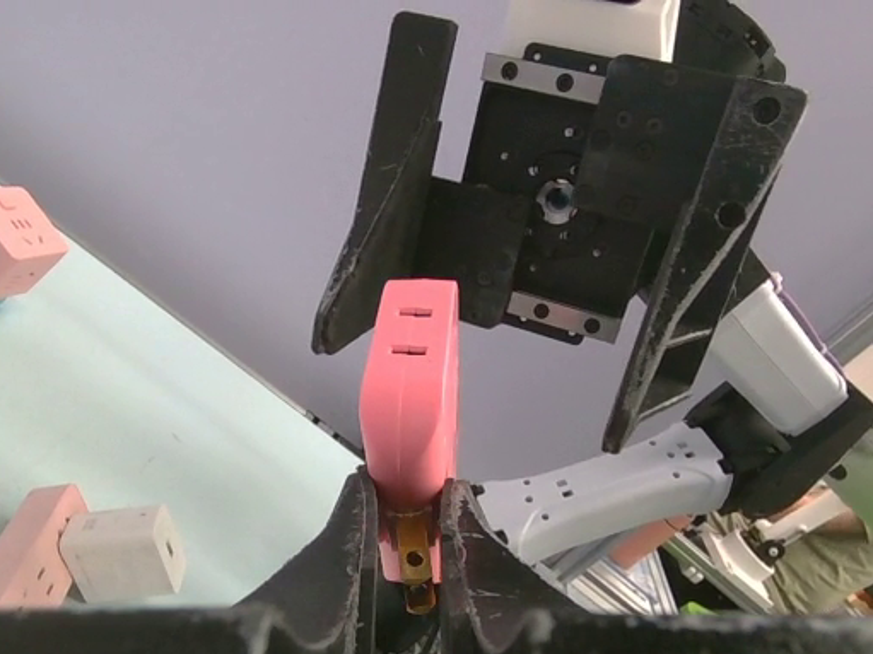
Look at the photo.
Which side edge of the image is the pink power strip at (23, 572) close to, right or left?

Left

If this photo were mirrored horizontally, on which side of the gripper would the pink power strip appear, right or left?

Right

